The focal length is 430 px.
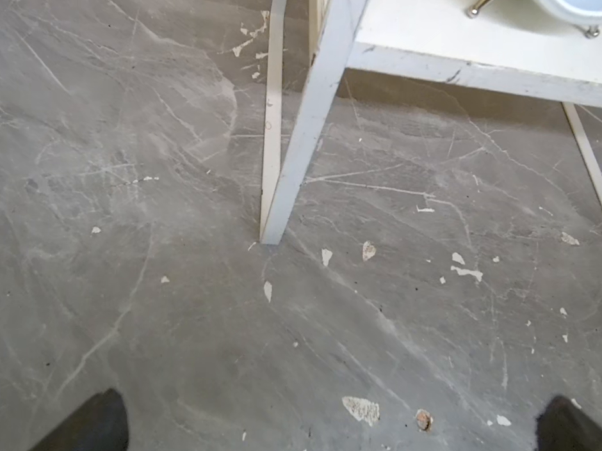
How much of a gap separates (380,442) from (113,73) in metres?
0.28

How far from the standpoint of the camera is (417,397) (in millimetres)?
258

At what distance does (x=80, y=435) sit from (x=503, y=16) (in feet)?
0.59

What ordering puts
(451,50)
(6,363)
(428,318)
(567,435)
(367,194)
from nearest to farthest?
1. (567,435)
2. (451,50)
3. (6,363)
4. (428,318)
5. (367,194)

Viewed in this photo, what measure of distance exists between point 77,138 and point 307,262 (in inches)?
6.54

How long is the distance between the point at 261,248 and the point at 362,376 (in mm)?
93

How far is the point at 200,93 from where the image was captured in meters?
0.31

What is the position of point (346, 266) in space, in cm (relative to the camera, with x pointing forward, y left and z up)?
(28.1, -3.1, -2.3)

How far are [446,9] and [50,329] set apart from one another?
23.8cm

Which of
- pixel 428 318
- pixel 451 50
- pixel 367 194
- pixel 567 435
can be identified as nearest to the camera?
pixel 567 435

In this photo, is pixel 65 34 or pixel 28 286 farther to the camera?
pixel 65 34

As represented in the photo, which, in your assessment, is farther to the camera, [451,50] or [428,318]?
[428,318]

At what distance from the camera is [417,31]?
0.14 m

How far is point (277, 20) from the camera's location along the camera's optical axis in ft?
1.17

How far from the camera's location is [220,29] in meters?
0.34

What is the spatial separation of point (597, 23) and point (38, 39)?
340 mm

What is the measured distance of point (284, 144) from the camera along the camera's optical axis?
12.18 inches

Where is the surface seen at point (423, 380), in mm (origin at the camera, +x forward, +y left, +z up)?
(262, -74, -84)

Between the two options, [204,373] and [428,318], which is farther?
[428,318]

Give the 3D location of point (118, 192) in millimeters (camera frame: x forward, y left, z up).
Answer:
(272, 112, 21)

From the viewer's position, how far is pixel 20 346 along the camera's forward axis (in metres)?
0.23

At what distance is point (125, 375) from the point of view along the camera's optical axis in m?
0.23

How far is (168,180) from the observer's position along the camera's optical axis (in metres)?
0.28
